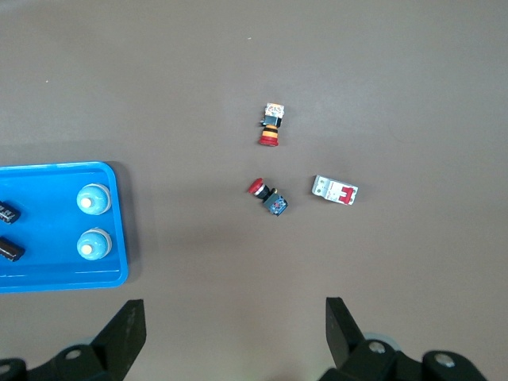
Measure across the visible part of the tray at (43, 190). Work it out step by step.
True span: about 26.5 cm
Edge pixels: (57, 163), (64, 289)
Apparent span = sqrt((64 - 57)^2 + (289 - 163)^2) = 126 px
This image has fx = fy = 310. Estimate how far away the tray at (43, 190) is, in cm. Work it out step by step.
Distance from the camera = focal length * true span / apparent span = 310 * 26.5 / 126 = 65.2 cm
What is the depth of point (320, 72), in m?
0.588
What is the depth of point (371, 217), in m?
0.633
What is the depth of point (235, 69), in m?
0.590
